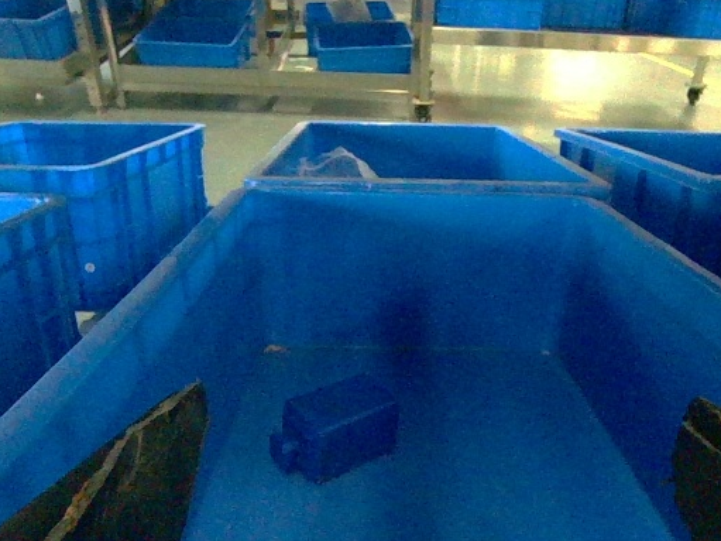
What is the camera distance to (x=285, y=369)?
51.7cm

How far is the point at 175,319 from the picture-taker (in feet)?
1.026

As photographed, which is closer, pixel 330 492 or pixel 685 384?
pixel 685 384

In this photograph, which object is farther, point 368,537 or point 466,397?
point 466,397

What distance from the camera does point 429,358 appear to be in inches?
20.94

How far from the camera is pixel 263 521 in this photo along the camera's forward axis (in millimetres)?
357

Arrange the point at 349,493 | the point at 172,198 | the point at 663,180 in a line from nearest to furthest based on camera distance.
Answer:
the point at 349,493
the point at 663,180
the point at 172,198

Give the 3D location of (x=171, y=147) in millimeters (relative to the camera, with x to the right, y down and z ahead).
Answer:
(-263, -171, 817)

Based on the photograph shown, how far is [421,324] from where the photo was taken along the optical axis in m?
0.543

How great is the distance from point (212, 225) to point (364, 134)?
59.7cm

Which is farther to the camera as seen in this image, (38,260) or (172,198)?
(172,198)

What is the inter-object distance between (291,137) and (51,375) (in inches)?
23.78

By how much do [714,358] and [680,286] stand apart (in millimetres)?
53

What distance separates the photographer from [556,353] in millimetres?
526

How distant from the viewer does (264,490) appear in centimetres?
38.2

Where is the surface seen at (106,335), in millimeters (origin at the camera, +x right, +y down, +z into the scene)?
(-105, 27, 242)

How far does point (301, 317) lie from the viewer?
54.6 cm

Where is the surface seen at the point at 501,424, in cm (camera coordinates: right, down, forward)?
(11.2, 12.3, 44.4)

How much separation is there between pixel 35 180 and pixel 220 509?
39.8 centimetres

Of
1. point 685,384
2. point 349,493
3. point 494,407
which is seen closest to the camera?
point 685,384

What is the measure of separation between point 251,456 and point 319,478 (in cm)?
6.0

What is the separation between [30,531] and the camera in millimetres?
67

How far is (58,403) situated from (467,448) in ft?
0.983
